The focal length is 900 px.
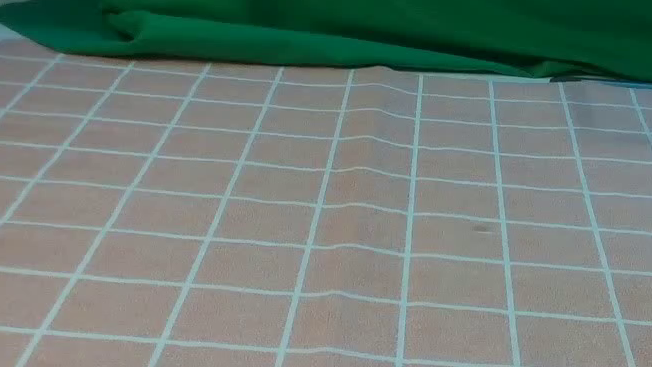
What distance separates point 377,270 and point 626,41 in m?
0.297

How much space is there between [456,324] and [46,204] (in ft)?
0.717

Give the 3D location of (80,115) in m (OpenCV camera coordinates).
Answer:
(-0.144, -0.039, 0.563)

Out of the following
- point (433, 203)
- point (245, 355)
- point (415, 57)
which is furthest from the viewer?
point (415, 57)

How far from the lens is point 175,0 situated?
66.4 centimetres

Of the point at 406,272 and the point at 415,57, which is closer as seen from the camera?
the point at 406,272

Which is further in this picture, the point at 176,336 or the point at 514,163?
the point at 514,163

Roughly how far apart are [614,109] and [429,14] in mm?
146

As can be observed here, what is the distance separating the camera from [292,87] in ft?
1.989

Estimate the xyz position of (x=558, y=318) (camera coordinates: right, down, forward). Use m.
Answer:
(0.102, 0.059, 0.386)

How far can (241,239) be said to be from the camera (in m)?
0.443

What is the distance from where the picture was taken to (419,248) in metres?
0.436

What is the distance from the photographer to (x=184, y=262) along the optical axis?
42.5cm

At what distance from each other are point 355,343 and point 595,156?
8.99 inches

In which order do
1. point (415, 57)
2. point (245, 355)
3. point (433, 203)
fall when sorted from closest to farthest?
point (245, 355) < point (433, 203) < point (415, 57)

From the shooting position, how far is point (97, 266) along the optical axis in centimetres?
42.2

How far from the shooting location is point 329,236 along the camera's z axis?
0.445 meters

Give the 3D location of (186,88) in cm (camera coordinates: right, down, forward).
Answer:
(-8.8, -6.0, 59.9)

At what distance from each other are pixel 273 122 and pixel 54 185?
135 mm

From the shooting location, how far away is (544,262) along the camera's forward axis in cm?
42.6

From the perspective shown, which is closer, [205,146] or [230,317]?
[230,317]

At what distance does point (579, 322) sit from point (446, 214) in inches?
4.15

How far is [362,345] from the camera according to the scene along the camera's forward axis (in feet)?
1.213
